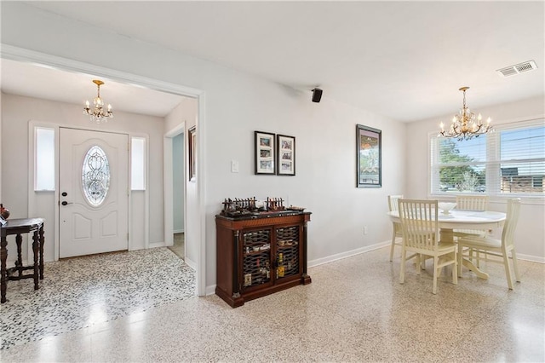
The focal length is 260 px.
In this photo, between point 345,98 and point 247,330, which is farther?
point 345,98

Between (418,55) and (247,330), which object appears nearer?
(247,330)

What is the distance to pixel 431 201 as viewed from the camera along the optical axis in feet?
9.11

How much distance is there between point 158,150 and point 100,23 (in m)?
2.87

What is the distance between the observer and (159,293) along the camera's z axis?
2773mm

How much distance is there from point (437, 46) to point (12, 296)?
4795mm

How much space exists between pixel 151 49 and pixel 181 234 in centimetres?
444

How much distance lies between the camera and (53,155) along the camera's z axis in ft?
12.9

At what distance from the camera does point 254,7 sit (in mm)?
1921

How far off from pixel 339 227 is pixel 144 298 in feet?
9.01

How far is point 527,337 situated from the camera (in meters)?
1.95

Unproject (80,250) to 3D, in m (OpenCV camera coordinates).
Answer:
(-3.00, 1.08, 4.13)

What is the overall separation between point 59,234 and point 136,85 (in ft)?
9.79

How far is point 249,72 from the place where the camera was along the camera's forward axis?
304cm

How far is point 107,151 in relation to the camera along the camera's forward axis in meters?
4.38

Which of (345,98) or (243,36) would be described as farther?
(345,98)

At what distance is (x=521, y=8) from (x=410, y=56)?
0.84 metres

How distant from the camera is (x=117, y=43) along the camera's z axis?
2281mm

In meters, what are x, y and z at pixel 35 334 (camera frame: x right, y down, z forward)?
(-1.80, 1.16, 2.01)

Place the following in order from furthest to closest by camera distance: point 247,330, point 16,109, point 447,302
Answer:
point 16,109 → point 447,302 → point 247,330

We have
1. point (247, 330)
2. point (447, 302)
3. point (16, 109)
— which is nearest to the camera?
point (247, 330)

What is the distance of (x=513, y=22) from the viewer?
2088 mm

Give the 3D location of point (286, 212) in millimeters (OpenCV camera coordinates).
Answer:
(153, 339, 2883)
